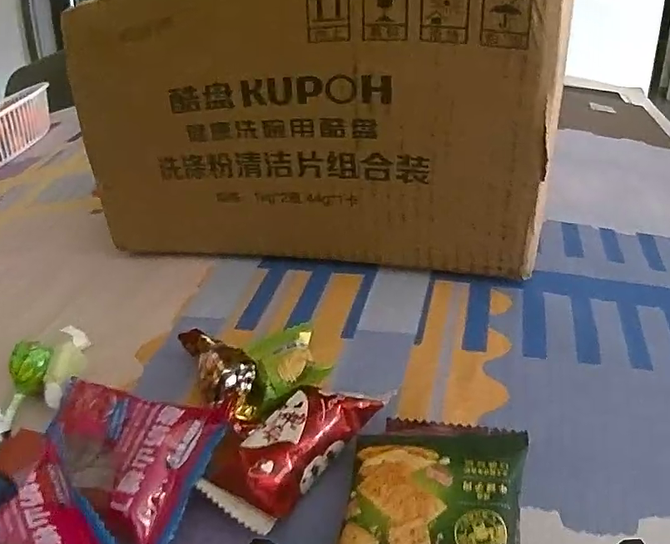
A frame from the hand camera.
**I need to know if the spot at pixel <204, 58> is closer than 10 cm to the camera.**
no

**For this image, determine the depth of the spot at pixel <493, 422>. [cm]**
Estimated at 16.5 cm.

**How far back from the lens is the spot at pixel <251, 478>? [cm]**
It's about 13.8 cm away.

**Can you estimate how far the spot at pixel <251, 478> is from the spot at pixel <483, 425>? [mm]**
Around 81 mm, point to point.

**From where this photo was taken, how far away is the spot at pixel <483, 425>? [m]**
0.165 m or so.

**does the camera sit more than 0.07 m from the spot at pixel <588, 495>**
yes

